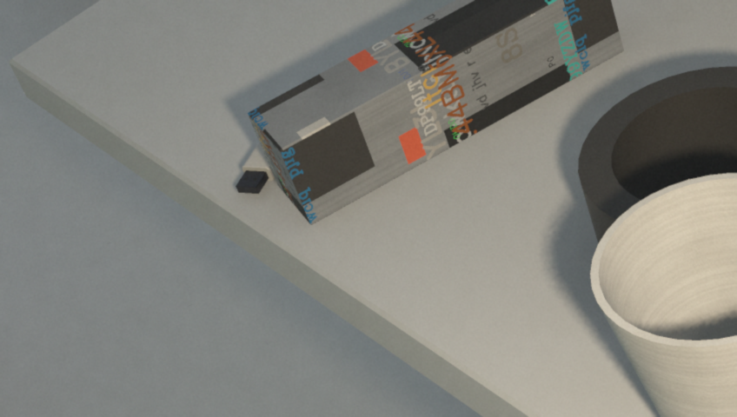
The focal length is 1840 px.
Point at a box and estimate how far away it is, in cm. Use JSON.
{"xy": [425, 93], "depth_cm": 85.9}
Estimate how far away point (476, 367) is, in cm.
76.5
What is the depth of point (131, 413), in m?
1.84
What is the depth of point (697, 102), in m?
0.79
